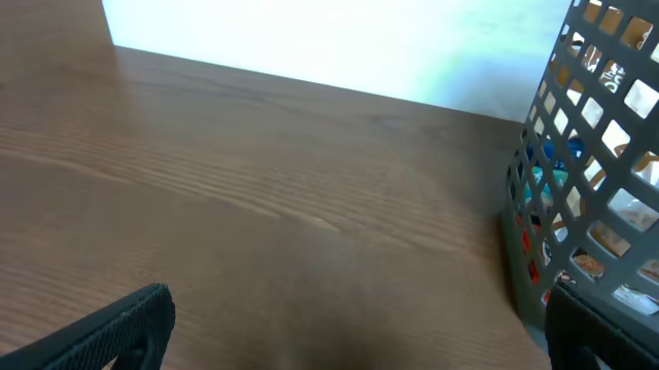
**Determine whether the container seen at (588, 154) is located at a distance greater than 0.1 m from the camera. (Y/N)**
Y

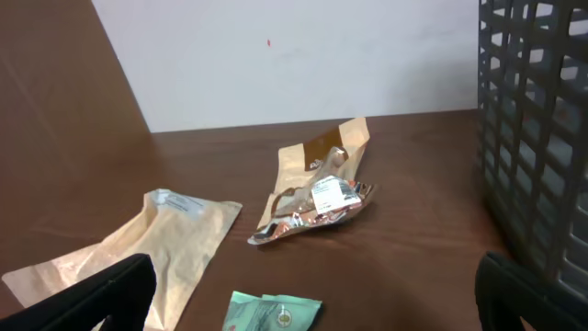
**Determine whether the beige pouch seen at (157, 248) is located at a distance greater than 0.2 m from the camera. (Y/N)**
Y

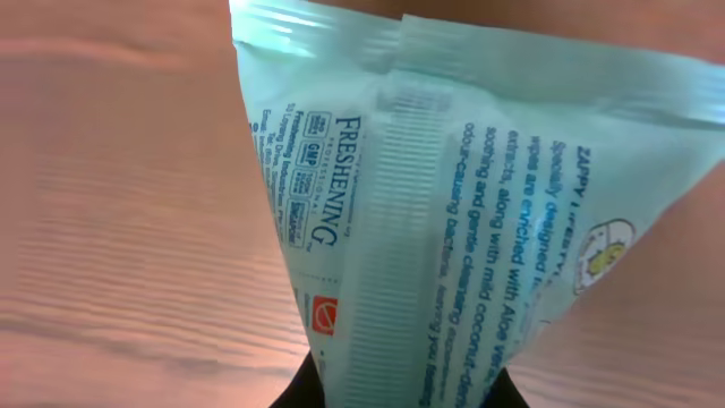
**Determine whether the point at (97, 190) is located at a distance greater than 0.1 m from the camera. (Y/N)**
Y

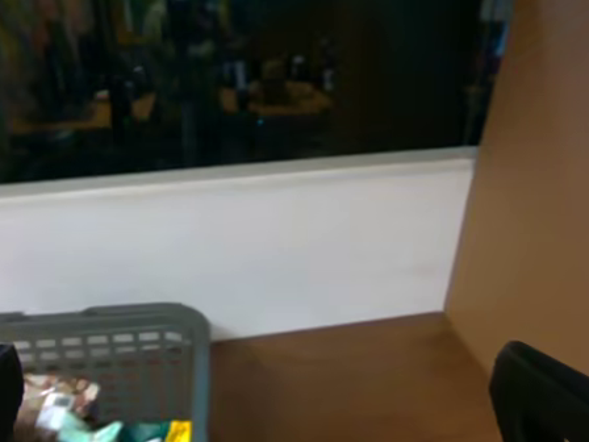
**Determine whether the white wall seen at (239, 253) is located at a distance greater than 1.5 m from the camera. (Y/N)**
N

